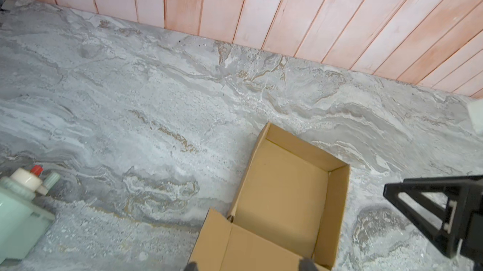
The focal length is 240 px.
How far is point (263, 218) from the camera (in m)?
0.376
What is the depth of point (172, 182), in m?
0.363
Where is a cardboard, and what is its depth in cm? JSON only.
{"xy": [288, 205], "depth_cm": 39.7}
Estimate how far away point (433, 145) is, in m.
0.554
